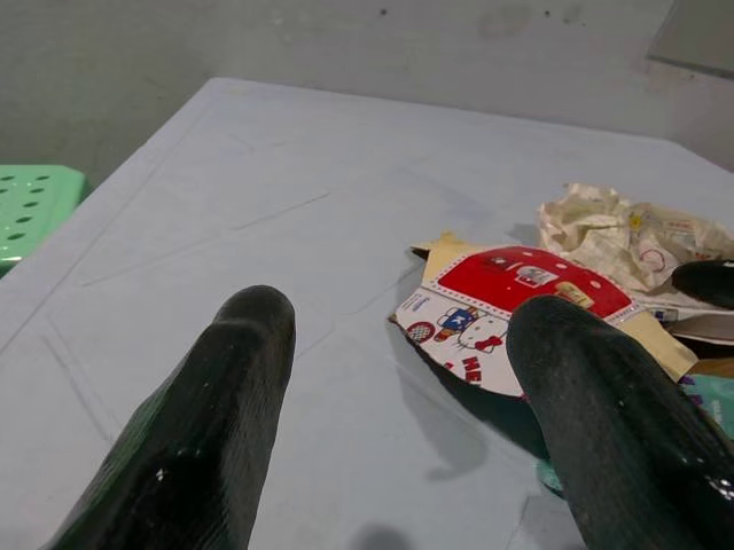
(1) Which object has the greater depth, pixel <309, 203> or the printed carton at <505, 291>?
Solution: Pixel <309, 203>.
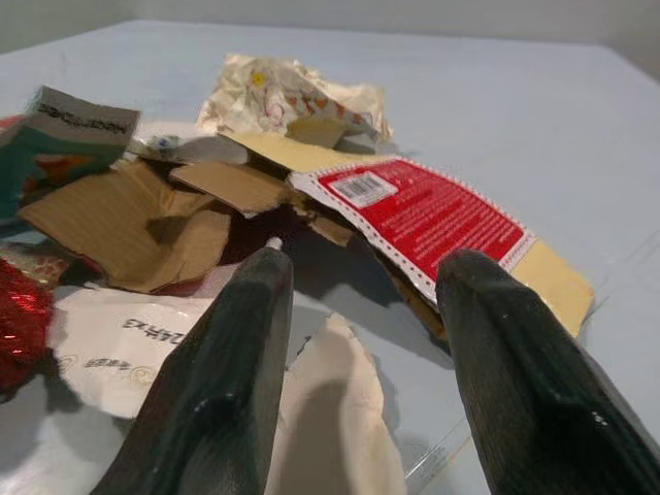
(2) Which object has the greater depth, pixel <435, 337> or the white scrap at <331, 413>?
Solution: Pixel <435, 337>.
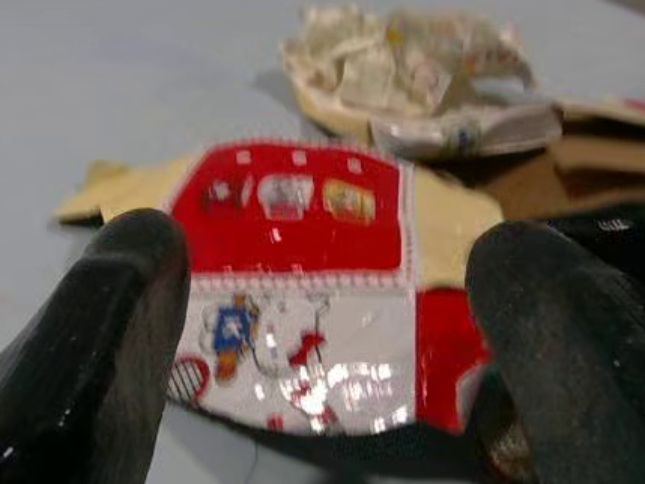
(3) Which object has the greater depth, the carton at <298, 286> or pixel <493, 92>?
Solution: Pixel <493, 92>.
